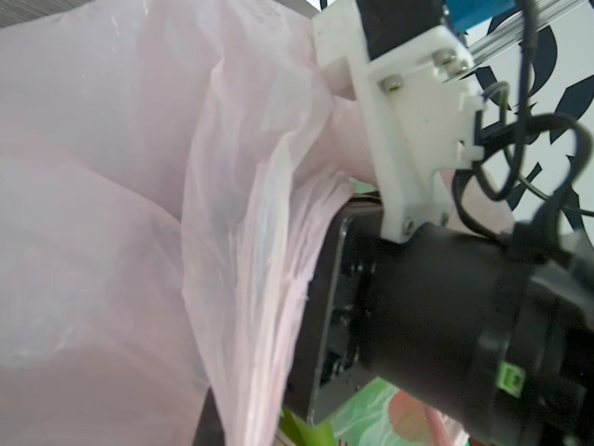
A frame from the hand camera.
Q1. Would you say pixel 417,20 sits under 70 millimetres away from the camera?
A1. No

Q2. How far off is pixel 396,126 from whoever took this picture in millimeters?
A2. 135 millimetres

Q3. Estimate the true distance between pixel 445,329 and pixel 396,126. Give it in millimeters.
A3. 63 millimetres

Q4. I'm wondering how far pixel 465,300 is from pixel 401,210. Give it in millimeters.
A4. 30 millimetres

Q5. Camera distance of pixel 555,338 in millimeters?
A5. 107 millimetres

